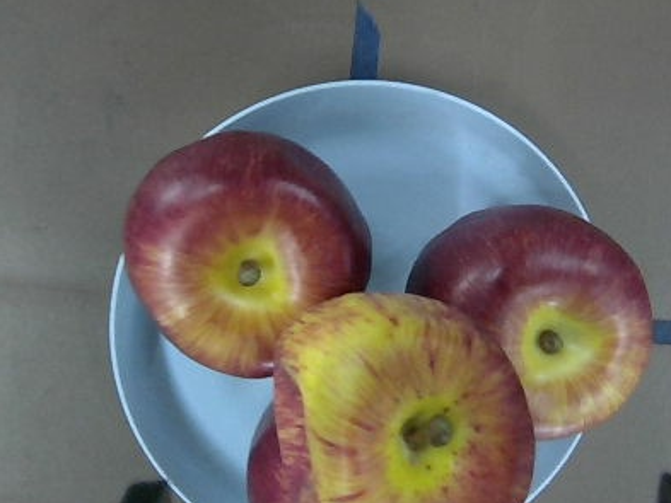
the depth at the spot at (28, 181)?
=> ~11.4 inches
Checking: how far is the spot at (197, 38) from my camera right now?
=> ~11.1 inches
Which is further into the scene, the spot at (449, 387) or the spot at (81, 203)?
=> the spot at (81, 203)
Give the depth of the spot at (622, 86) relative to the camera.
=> ~11.5 inches
